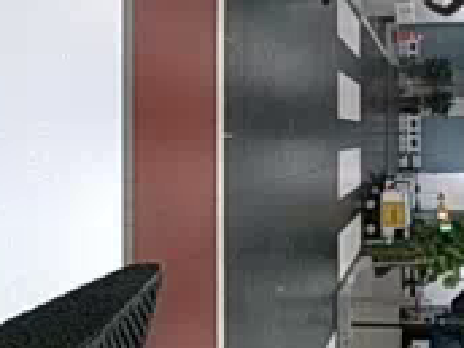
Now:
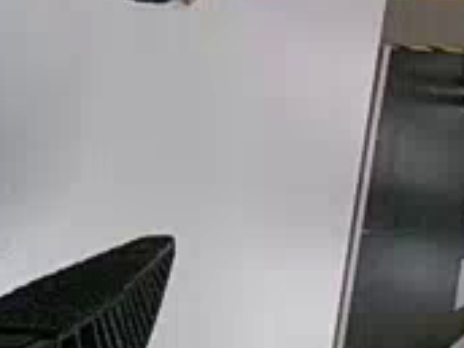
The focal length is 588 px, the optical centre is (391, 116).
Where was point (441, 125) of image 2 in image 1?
[297, 20]
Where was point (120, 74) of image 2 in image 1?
out of view
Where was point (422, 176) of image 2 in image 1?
[283, 74]
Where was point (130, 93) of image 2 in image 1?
out of view
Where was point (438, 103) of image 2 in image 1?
out of view
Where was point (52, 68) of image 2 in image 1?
out of view
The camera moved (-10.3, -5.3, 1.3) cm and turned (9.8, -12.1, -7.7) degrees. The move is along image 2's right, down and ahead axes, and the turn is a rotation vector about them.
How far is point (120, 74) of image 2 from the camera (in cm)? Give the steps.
In image 1: out of view, so can't triangulate
Depth by eye: about 29.1 cm
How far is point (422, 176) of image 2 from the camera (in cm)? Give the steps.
In image 1: (283, 74)
Lens distortion: small
Corrected for the turn = (283, 74) rotated by (-9.8, 12.1, 7.7) degrees = (408, 169)
Parallax in x = 408 - 422 = -14 px
Pixels from centre = 408 - 391 = 17 px
Depth = (focal length * move right - pixels from centre * move ahead) / parallax = (588 * (-10.3) - 17 * 1.3) / (-14) = (-6056.4 - 22.1) / (-14) = -6078.5 / (-14) = 434.2 cm
